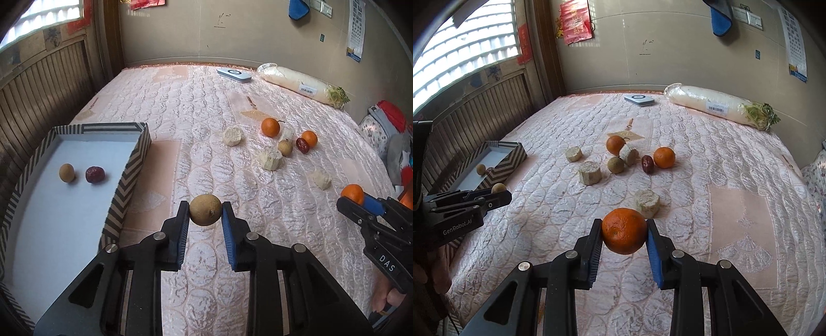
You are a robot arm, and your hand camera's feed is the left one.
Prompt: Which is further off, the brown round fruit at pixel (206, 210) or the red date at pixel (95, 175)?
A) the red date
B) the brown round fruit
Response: A

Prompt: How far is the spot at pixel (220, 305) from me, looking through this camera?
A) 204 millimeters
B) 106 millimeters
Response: B

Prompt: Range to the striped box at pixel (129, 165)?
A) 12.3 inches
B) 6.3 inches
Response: B

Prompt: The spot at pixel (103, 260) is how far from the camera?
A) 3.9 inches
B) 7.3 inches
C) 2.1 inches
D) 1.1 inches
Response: C

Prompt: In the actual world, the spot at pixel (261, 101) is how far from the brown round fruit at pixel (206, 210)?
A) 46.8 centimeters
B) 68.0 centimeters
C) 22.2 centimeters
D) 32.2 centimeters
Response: D

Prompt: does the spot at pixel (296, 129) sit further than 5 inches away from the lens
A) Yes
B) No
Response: A

